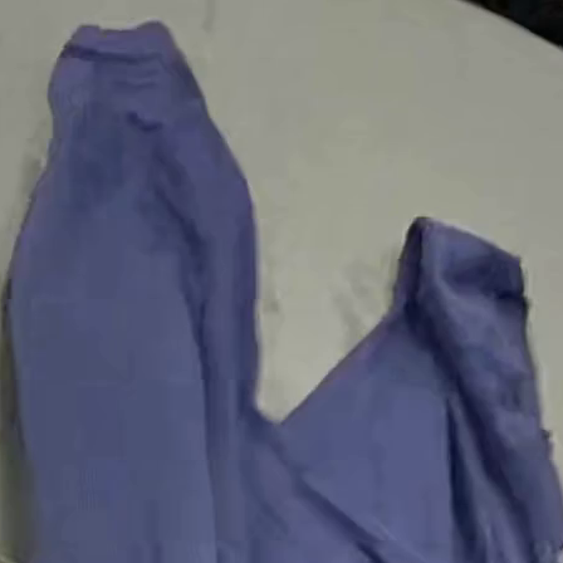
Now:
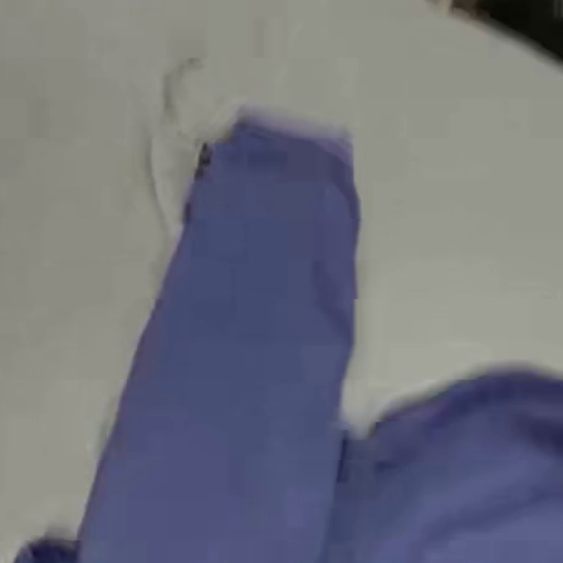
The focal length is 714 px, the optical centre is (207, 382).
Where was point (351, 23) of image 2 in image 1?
[315, 10]
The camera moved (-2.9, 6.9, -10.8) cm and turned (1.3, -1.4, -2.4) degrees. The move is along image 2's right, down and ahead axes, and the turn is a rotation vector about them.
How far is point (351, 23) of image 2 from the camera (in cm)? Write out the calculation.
Match in image 1: (315, 10)
Lens distortion: too large to triangulate
Estimated depth ~ 72.6 cm
